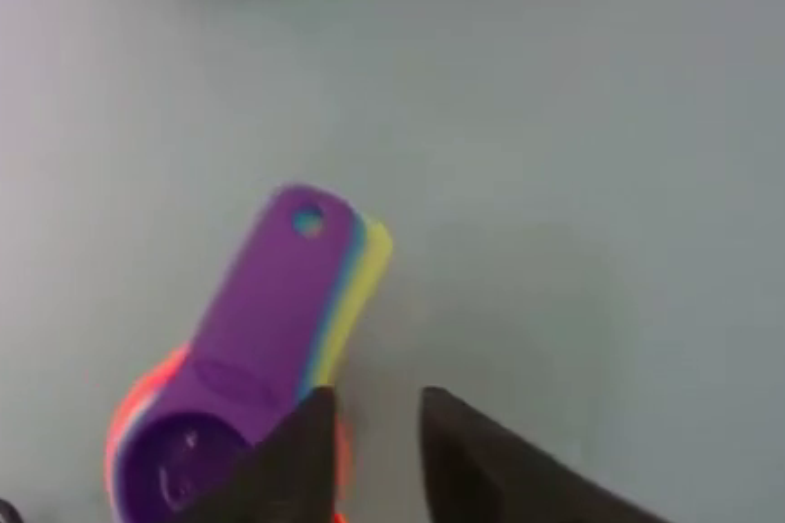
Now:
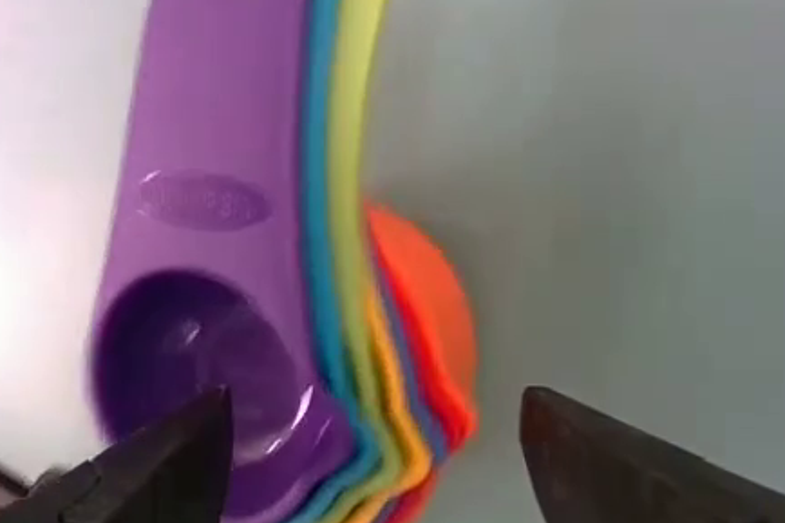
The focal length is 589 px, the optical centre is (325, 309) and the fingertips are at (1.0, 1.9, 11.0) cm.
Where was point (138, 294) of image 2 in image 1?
[171, 421]
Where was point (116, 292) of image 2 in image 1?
[158, 416]
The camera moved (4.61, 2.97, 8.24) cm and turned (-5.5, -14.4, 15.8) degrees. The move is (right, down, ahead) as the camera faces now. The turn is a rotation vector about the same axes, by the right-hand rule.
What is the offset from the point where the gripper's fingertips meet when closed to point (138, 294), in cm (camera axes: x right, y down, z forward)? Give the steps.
Match in image 1: (171, 421)
Lens distortion: small
Without the rotation = (171, 421) rotated by (5.5, 14.4, -15.8) degrees = (349, 378)
Shift in x = 349 - 138 = 211 px
Pixels from centre = 349 - 325 = 24 px
Depth = (focal length · move right - pixels from centre · move ahead) / shift = (589 · 4.61 - 24 · 8.24) / 211 = (2715.29 - 197.76) / 211 = 2517.53 / 211 = 11.9 cm
Right of the camera = (x - centre x) · depth / focal length = (138 - 325) · 11.9 / 589 = -3.8 cm
Down from the camera = (y - centre y) · depth / focal length = (294 - 309) · 11.9 / 589 = -0.3 cm
From the fingertips = (right, down, depth) - fingertips = (-3.8, -0.3, 11.9) - (1.0, 1.9, 11.0) = (-4.8, -2.2, 0.9) cm
Between the fingers? no
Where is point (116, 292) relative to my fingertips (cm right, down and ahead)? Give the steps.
Match in image 1: (158, 416)
Lens distortion: small
Without the rotation = (158, 416) rotated by (5.5, 14.4, -15.8) degrees = (336, 376)
Shift in x = 336 - 116 = 220 px
Pixels from centre = 336 - 325 = 11 px
Depth = (focal length · move right - pixels from centre · move ahead) / shift = (589 · 4.61 - 11 · 8.24) / 220 = (2715.29 - 90.64) / 220 = 2624.65 / 220 = 11.9 cm
Right of the camera = (x - centre x) · depth / focal length = (116 - 325) · 11.9 / 589 = -4.2 cm
Down from the camera = (y - centre y) · depth / focal length = (292 - 309) · 11.9 / 589 = -0.3 cm
From the fingertips = (right, down, depth) - fingertips = (-4.2, -0.3, 11.9) - (1.0, 1.9, 11.0) = (-5.2, -2.2, 0.9) cm
Between the fingers? no
